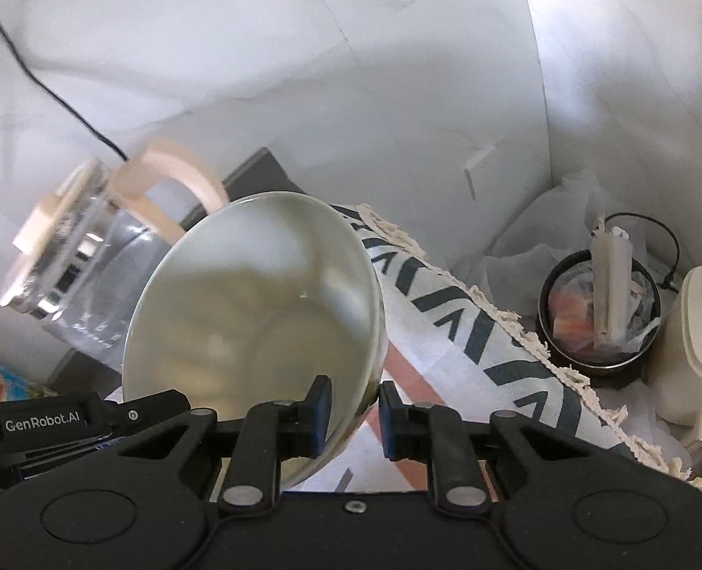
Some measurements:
(1) The spot at (525, 20) vs the spot at (227, 237): is the first one nearer the camera?
a) Yes b) No
Solution: b
(2) How far is the spot at (387, 188) from me, looking through this camera?
a) 32.8 cm b) 57.2 cm
Solution: b
(3) How far away from the viewer does the spot at (352, 299) sit?
a) 137.0 cm b) 18.2 cm c) 35.6 cm d) 69.9 cm
Solution: b
(4) Looking at this photo, what's the depth of the spot at (463, 125)?
a) 104.4 cm b) 58.2 cm
Solution: b
(5) Camera-wise, the spot at (465, 213) or the spot at (184, 463), which is closer?
a) the spot at (465, 213) b) the spot at (184, 463)
Solution: b
